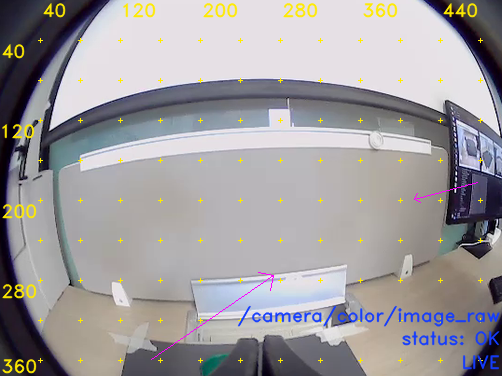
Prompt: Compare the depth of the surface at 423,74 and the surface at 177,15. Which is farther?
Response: the surface at 423,74

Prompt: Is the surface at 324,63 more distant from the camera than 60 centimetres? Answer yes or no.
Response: no

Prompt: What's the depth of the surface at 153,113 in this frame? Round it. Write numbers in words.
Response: forty-three centimetres

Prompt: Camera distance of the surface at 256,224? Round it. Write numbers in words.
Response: forty-seven centimetres

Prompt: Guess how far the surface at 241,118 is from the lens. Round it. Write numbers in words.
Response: forty-five centimetres

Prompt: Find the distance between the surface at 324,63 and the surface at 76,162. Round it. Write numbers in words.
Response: fifty-six centimetres

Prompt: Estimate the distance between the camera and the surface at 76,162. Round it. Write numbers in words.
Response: forty-two centimetres

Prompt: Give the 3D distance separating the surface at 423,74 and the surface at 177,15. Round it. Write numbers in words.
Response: sixty-two centimetres

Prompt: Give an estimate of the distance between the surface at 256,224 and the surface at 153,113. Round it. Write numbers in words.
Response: twenty-eight centimetres

